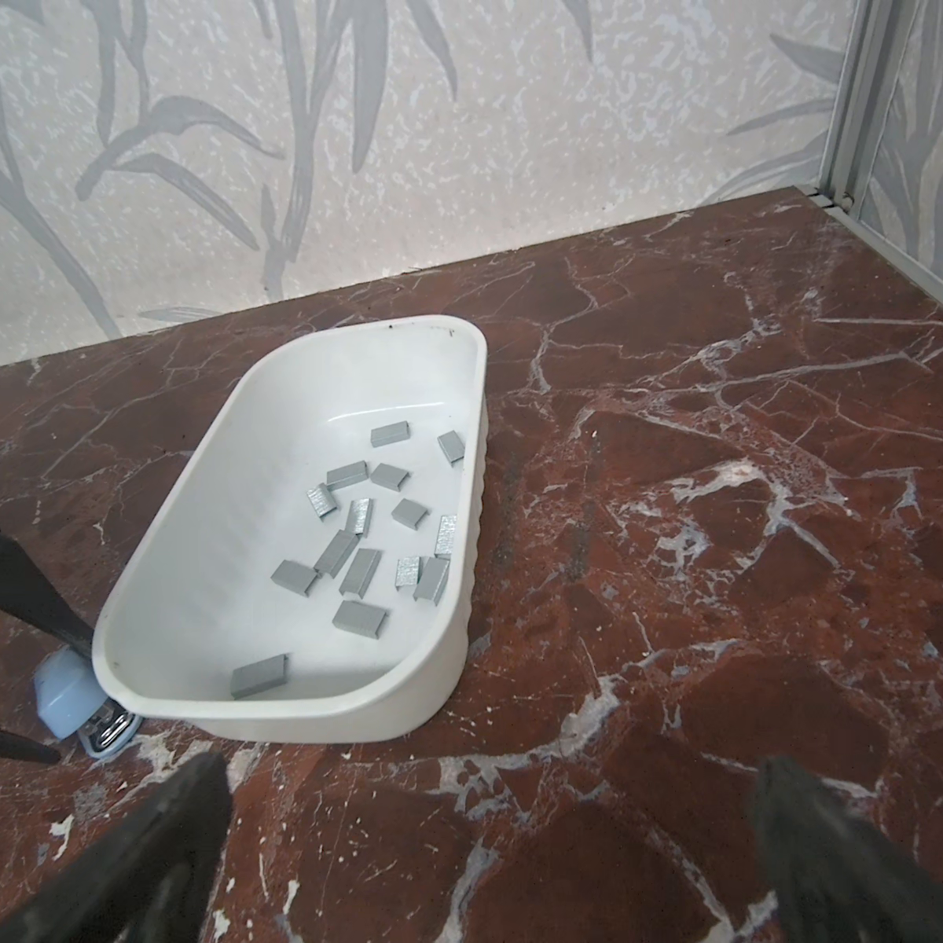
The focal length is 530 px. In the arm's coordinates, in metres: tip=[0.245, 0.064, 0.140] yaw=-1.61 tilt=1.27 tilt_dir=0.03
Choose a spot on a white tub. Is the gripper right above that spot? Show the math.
White tub: pixel (196, 614)
Going straight down, the gripper lands at: (562, 914)
Error right in the picture ≈ -0.172 m
Error up in the picture ≈ 0.119 m
Picture right, in the arm's axes = (cos(yaw), sin(yaw)) = (cos(-1.61), sin(-1.61)) = (-0.039, -0.999)
Picture up, in the arm's axes = (-sin(yaw), cos(yaw)) = (0.999, -0.039)
Move = error right × picture right + error up × picture up = -0.172 × (-0.039, -0.999) + 0.119 × (0.999, -0.039) = (0.126, 0.167) m
Target = tip + move = (0.245, 0.064) + (0.126, 0.167) = (0.371, 0.231) m
Length of the move = √(0.126² + 0.167²) = 0.209 m
Lined up (within 0.02 m)? 0.209 ≥ 0.02, so no
